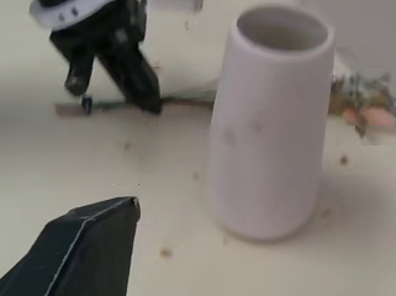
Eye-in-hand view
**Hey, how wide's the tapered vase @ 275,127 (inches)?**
roughly 2.6 in

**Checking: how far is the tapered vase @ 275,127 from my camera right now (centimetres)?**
roughly 26.6 cm

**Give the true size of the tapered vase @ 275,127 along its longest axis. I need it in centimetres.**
roughly 14.7 cm

